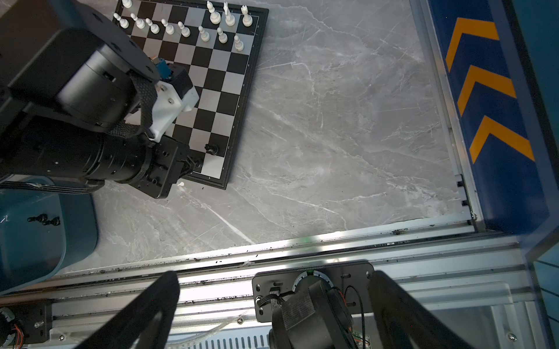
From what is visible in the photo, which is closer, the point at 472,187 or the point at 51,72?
the point at 51,72

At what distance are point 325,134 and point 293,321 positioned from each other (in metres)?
0.260

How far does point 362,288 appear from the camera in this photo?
309mm

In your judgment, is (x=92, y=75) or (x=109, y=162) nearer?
(x=92, y=75)

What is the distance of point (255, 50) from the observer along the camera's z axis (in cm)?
35.4

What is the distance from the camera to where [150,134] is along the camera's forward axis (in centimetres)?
22.4

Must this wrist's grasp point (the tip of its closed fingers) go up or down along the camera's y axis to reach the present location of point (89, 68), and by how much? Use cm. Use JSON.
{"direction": "up", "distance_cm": 11.1}

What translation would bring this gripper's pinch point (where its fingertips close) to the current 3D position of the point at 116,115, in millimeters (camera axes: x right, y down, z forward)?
(-121, -89, 58)

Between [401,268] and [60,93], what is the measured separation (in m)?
0.437

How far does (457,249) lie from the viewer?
307mm

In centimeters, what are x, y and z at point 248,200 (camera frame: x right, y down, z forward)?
(-4.4, 5.3, 35.3)

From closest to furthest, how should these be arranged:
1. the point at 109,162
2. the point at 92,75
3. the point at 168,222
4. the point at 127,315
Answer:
the point at 127,315 → the point at 92,75 → the point at 109,162 → the point at 168,222

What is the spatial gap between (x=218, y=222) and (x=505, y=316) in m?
0.462

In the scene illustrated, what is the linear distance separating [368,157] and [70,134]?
14.49 inches

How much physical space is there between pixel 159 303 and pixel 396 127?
37.8 cm

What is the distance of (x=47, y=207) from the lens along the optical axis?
0.400m

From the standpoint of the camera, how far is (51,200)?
400 millimetres

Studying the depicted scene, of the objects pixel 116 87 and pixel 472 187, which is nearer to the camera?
pixel 116 87

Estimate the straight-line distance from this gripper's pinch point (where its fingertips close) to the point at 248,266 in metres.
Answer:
0.280

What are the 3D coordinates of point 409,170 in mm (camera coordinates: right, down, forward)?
(225, 3, 324)

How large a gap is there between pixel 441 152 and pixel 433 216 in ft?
0.322

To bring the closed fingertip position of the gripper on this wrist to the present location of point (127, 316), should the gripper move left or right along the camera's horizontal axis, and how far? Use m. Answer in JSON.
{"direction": "left", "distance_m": 0.048}

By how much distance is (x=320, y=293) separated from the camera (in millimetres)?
203

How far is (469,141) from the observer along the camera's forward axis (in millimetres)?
350

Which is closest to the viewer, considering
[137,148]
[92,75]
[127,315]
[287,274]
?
[127,315]

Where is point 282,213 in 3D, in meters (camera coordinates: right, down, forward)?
(0.016, 0.073, 0.343)

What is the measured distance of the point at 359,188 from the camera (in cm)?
33.1
